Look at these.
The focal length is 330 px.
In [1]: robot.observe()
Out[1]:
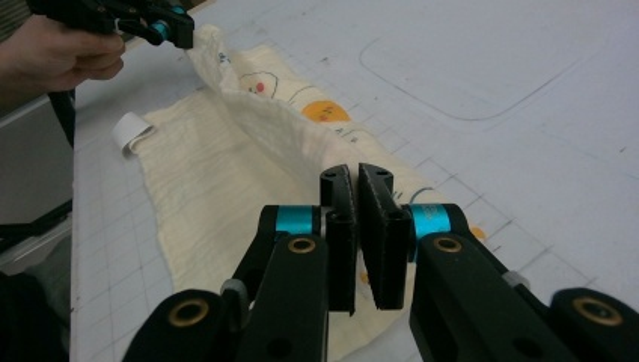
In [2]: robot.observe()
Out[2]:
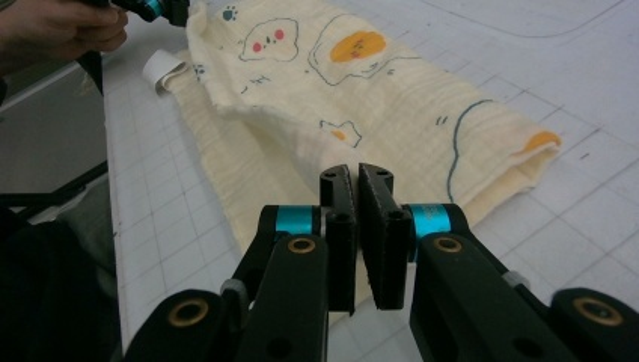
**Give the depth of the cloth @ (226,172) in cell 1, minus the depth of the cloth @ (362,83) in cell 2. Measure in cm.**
4.5 cm

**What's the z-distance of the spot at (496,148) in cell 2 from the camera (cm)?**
14.5 cm

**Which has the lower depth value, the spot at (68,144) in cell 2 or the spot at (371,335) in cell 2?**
the spot at (371,335) in cell 2

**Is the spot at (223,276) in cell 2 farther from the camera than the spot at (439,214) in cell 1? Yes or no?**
yes

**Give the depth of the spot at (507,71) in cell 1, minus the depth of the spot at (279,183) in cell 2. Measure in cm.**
4.2 cm

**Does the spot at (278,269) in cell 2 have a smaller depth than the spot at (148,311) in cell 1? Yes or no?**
yes

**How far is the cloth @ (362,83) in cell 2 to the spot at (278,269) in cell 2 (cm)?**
16.3 cm

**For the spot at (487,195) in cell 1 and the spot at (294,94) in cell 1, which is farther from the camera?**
the spot at (294,94) in cell 1

